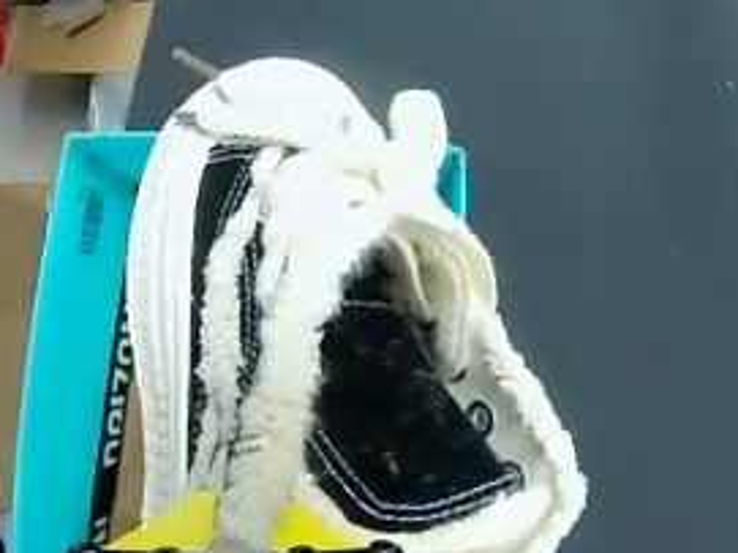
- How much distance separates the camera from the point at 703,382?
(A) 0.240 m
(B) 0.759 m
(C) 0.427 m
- (C)
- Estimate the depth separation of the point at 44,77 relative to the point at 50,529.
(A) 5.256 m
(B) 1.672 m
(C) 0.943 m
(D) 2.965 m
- (C)
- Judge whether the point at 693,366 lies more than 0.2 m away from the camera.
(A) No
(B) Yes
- (B)
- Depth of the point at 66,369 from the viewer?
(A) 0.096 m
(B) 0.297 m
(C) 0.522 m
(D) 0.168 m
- (B)
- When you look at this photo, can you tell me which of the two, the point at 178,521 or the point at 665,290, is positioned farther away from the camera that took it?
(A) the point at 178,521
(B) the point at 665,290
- (B)
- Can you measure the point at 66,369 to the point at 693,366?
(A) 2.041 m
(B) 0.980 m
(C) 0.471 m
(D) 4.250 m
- (C)
